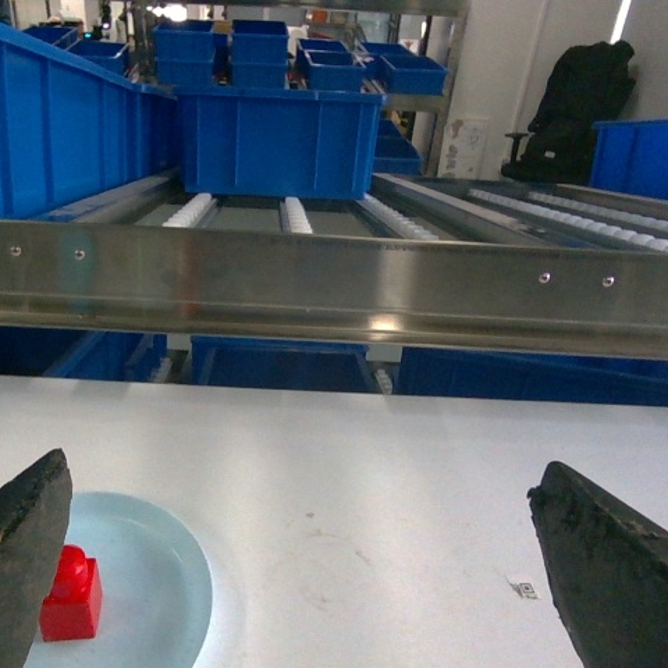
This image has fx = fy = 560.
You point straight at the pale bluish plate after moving 0.08 m to the left and 0.26 m down.
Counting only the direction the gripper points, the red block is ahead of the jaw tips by 0.12 m.
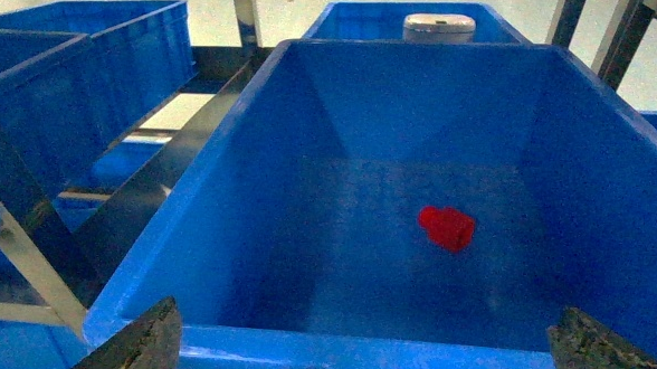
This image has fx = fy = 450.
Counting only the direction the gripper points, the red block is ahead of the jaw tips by 0.33 m.
